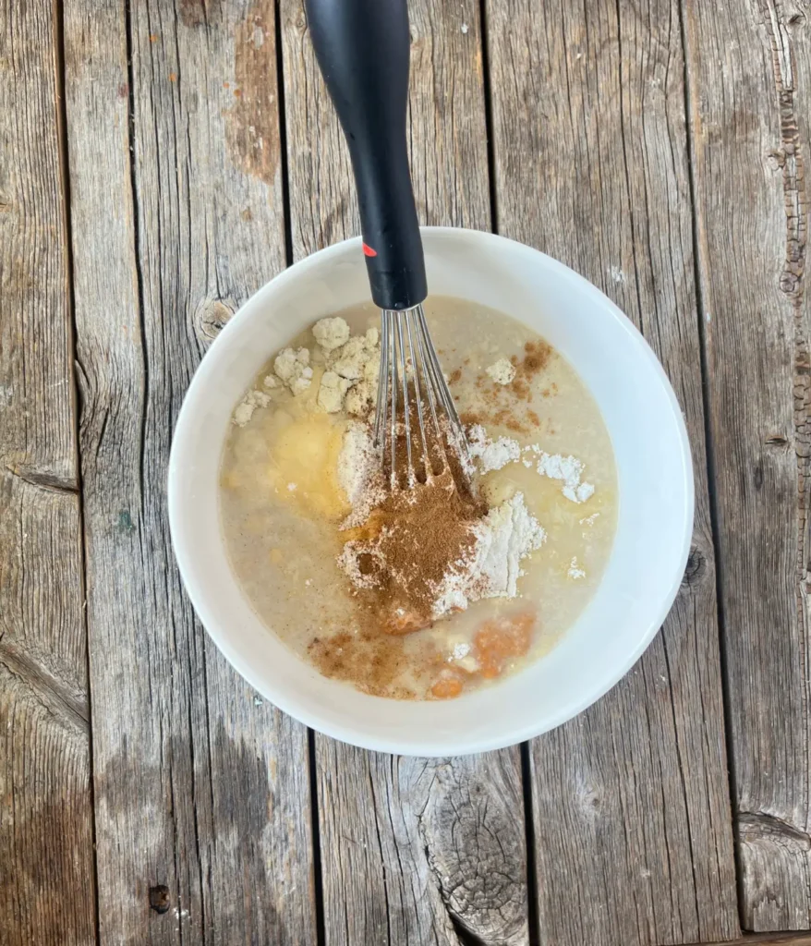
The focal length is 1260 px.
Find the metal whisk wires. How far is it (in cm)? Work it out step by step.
Pixel: (413, 402)
Endpoints: (403, 311), (422, 481)
Apparent size = √((422 - 403)² + (481 - 311)²) = 171 px
Physical size ≈ 8.5 cm
Depth = focal length · physical size / apparent size = 1260 · 8.5 / 171 = 62.6 cm
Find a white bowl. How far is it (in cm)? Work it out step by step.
Pixel: (638, 504)
Endpoints: (172, 515), (691, 481)
Apparent size = √((691 - 172)² + (515 - 481)²) = 520 px
Physical size ≈ 25.0 cm
Depth = focal length · physical size / apparent size = 1260 · 25.0 / 520 = 60.6 cm
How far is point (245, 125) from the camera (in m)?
0.66
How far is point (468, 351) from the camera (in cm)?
63.8
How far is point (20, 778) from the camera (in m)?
0.66
